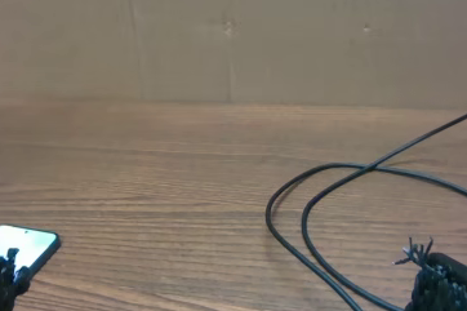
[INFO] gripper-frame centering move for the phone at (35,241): 17 centimetres to the left, 18 centimetres down
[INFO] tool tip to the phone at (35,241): 33 centimetres
